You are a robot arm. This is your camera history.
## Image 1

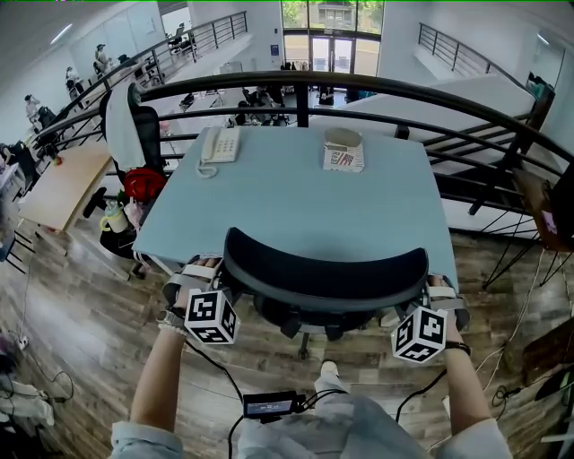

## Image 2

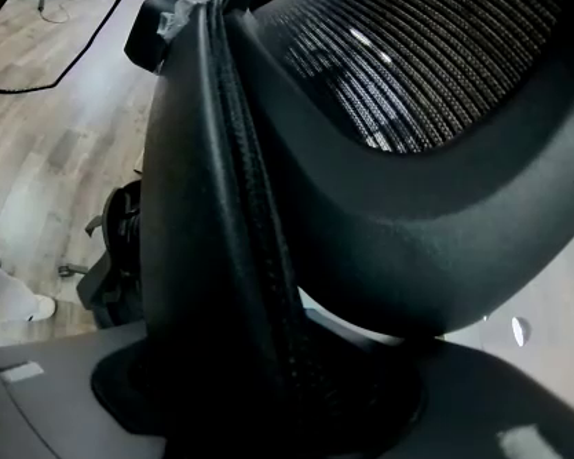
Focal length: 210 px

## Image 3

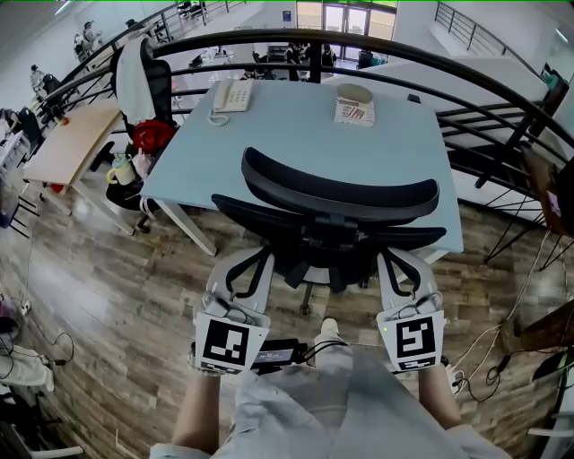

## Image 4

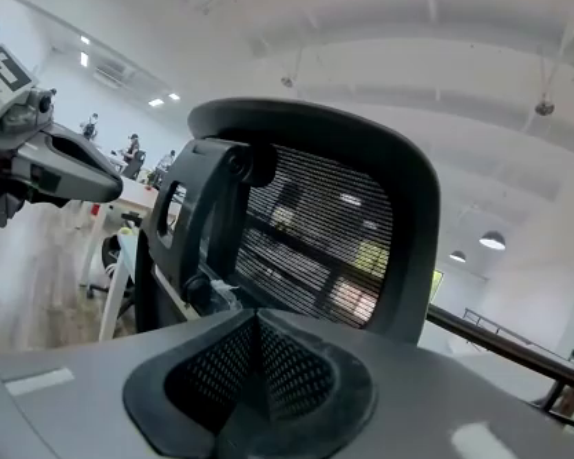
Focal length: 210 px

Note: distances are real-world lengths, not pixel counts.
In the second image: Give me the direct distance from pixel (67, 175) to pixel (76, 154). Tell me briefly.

13.6cm

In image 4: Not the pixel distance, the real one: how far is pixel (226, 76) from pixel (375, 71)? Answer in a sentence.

I get 225.6cm.

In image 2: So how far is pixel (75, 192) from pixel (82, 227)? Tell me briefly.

Estimated: 18.7cm.

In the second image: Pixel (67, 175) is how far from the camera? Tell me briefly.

Estimated at 64.3cm.

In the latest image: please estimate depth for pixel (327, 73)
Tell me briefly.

Around 276.4cm.

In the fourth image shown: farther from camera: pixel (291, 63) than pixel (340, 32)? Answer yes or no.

Yes.

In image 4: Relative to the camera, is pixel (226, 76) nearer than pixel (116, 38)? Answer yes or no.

No.

